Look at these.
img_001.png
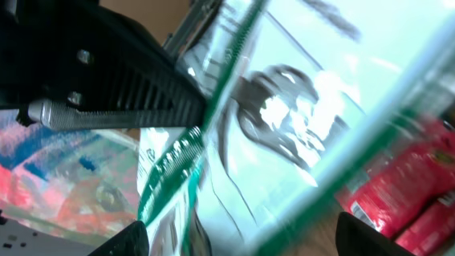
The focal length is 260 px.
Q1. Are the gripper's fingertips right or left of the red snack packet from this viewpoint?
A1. left

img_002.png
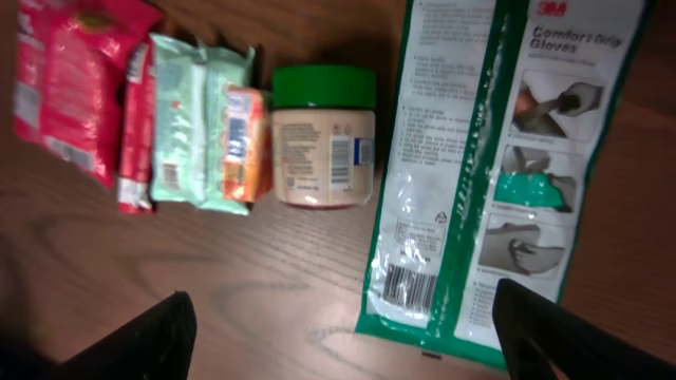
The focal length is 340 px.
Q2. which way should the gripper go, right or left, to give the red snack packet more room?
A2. right

